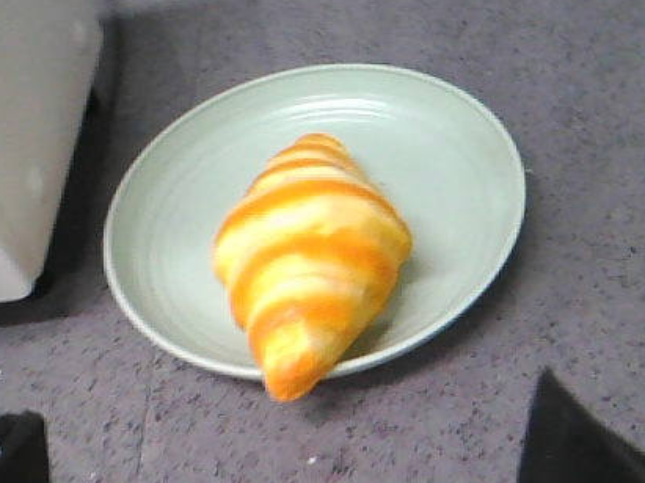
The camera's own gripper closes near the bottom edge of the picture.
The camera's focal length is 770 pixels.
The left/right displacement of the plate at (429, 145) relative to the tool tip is 3 inches to the right.
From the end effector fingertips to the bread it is 7 inches.
